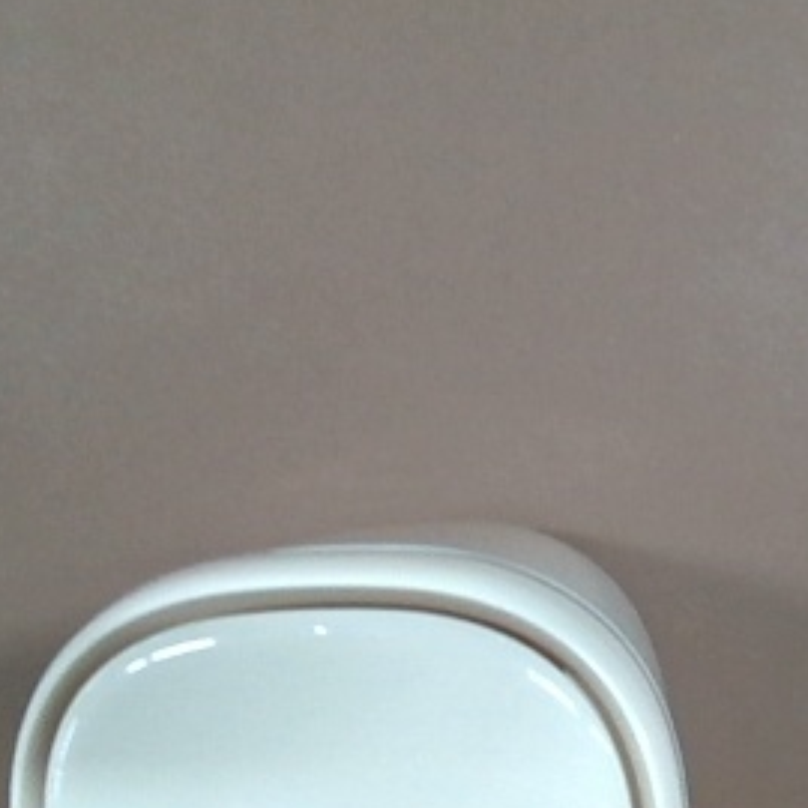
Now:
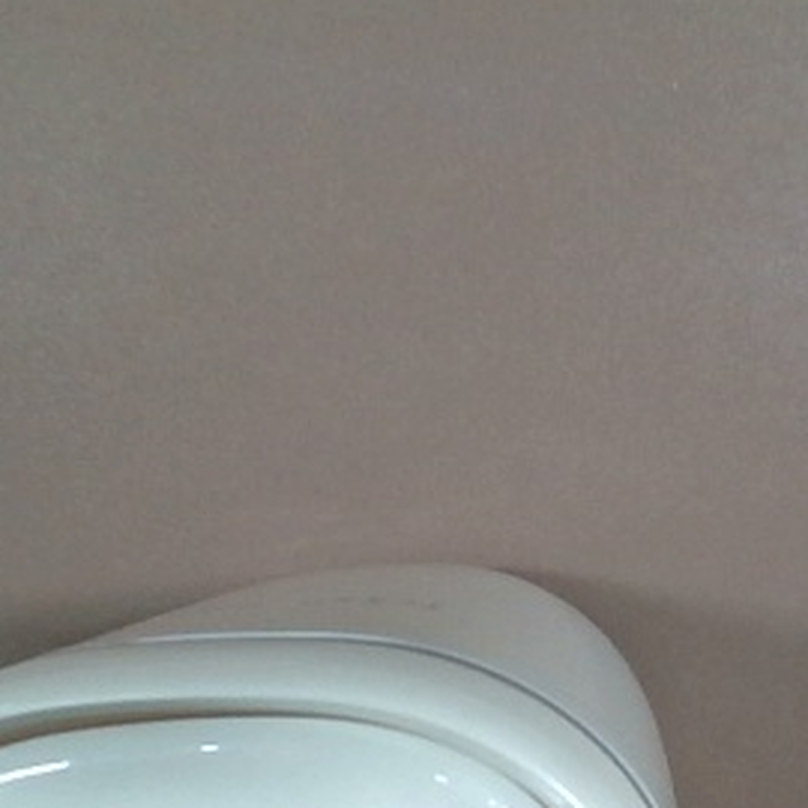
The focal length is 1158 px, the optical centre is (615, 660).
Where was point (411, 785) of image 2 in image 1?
[478, 649]
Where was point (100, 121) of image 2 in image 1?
[211, 163]
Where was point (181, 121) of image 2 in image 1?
[276, 163]
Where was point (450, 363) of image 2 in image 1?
[490, 362]
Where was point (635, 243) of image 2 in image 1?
[643, 266]
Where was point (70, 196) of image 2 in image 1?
[185, 222]
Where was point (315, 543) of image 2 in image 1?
[377, 507]
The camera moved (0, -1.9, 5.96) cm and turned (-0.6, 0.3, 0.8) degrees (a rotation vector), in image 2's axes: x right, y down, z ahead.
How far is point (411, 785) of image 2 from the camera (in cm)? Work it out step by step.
Same point in image 1: (478, 649)
Lens distortion: small
With the camera's turn undone = (478, 649) rotated by (0.6, -0.3, -0.8) degrees = (472, 639)
Disparity in y = 639 - 785 = -146 px
Pixels from centre = 639 - 660 = -21 px
Depth = (focal length × move down - pixels from centre × move ahead) / disparity = (1158 × (-1.9) - (-21) × 5.96) / (-146) = (-2200.2 - (-125.16)) / (-146) = -2075.04 / (-146) = 14.2 cm
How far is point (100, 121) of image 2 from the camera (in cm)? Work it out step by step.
Same point in image 1: (211, 163)
Lens distortion: small
With the camera's turn undone = (211, 163) rotated by (0.6, -0.3, -0.8) degrees = (195, 153)
Disparity in x = 195 - 100 = 95 px
Pixels from centre = 195 - 615 = -420 px
Depth = (focal length × move right - pixels from centre × move ahead) / disparity = (1158 × 0 - (-420) × 5.96) / 95 = (0 - (-2503.2)) / 95 = 2503.2 / 95 = 26.3 cm
